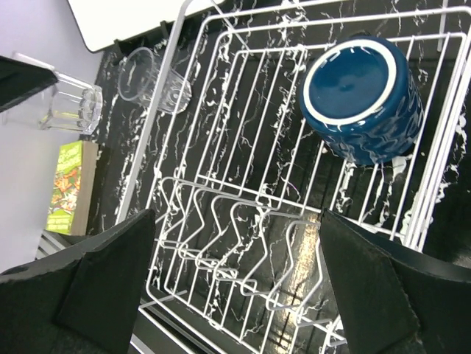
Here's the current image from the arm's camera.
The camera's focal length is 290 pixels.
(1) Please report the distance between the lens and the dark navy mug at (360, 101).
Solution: 21 cm.
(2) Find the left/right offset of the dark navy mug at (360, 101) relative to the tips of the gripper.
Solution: Right by 9 cm.
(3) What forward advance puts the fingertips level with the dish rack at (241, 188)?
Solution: 16 cm.
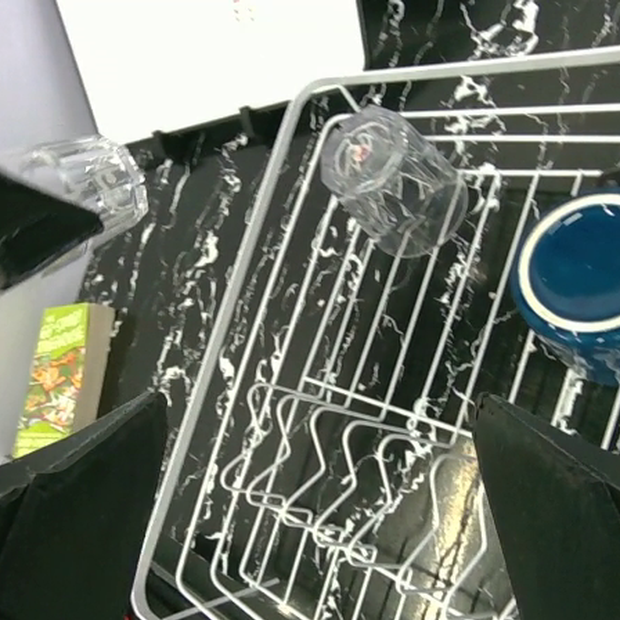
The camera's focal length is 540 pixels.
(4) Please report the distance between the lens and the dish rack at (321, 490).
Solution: 44 cm.
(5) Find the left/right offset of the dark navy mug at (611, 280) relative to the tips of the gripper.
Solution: Right by 14 cm.
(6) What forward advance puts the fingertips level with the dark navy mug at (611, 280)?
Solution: 10 cm.
